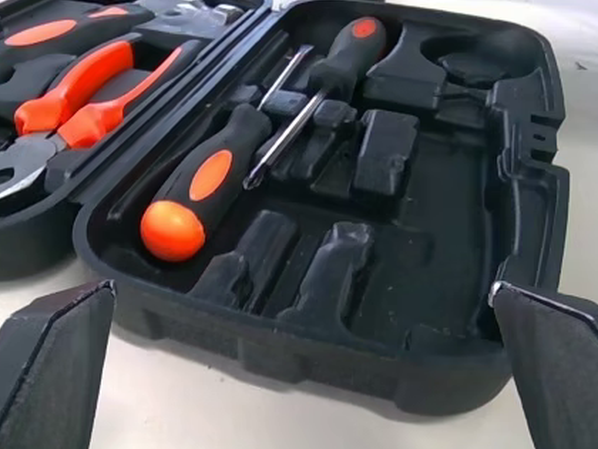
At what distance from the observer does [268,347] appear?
152 millimetres

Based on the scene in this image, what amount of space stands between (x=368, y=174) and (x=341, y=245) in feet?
0.146

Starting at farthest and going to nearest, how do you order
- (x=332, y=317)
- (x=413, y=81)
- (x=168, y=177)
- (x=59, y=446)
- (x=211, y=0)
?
(x=211, y=0) → (x=413, y=81) → (x=168, y=177) → (x=332, y=317) → (x=59, y=446)

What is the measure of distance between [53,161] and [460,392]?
161 millimetres

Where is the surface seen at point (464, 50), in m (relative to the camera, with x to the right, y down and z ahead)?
(0.086, -0.090, 0.307)

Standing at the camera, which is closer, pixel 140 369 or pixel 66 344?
pixel 66 344

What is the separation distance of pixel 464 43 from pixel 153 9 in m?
0.174

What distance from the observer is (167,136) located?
0.216 meters

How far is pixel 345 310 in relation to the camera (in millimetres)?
163

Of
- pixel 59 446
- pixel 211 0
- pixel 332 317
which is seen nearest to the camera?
pixel 59 446

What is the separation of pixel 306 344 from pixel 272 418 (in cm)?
2.9

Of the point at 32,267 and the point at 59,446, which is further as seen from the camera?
the point at 32,267

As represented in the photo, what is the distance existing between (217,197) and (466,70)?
0.160 m

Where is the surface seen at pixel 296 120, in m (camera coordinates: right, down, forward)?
(-0.001, -0.043, 0.238)

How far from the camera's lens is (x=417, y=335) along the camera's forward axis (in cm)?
15.8

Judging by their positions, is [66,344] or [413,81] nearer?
[66,344]

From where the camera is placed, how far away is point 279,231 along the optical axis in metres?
0.199

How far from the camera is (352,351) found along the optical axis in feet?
0.475

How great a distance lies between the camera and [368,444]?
15.4 centimetres

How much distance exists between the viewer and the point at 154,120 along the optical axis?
0.739ft

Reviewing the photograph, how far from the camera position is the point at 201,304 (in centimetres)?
15.3

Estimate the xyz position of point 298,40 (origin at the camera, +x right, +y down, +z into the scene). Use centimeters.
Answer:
(-0.1, -9.9, 31.5)

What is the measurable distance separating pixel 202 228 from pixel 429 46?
0.576 ft
